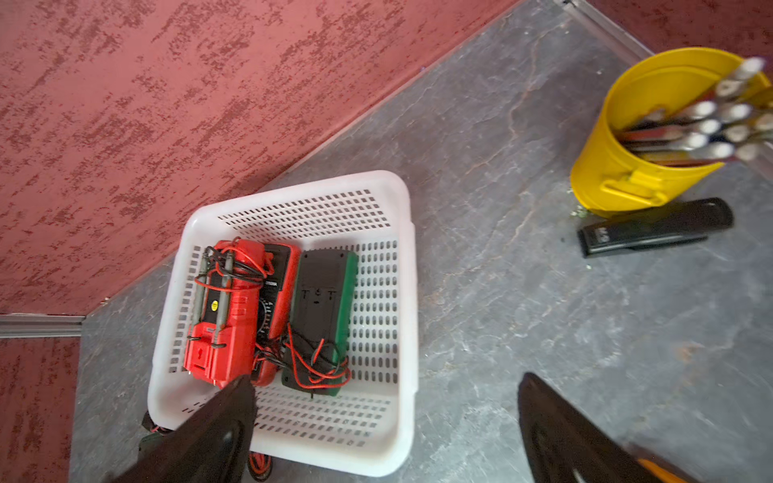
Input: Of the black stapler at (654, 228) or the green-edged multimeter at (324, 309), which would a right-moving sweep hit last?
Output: The black stapler
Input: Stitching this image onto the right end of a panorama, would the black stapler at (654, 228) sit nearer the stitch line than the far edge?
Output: No
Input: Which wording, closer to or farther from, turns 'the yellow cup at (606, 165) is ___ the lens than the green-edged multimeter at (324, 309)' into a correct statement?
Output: Closer to
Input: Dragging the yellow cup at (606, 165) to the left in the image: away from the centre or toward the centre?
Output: Toward the centre
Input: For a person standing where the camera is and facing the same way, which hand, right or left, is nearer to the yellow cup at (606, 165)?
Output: Right
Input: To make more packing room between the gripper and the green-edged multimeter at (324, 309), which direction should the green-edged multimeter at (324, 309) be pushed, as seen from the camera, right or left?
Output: Left
